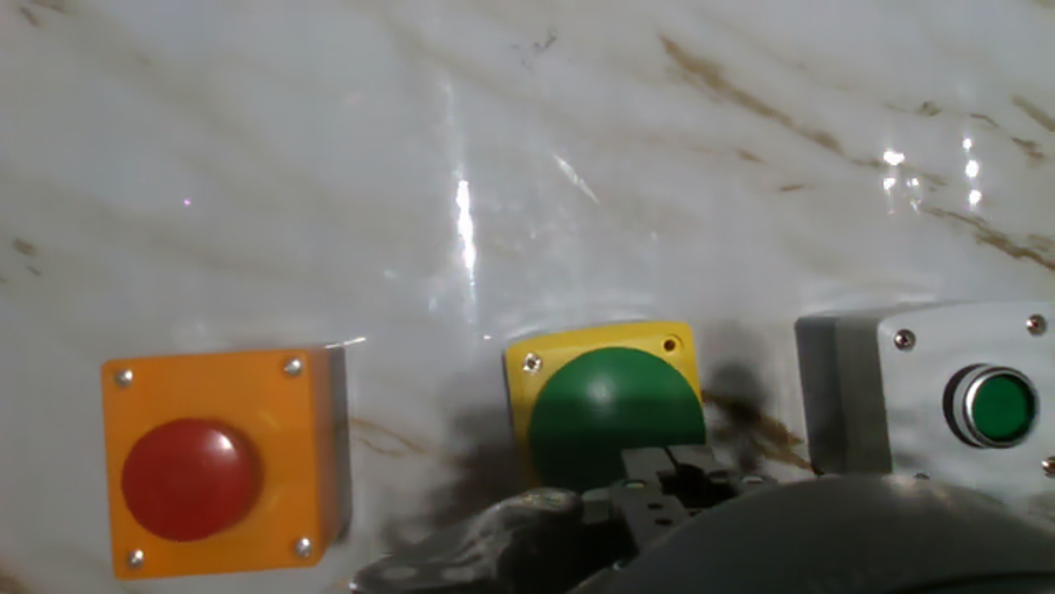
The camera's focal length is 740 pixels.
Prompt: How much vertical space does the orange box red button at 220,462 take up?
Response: Roughly 8.7 centimeters.

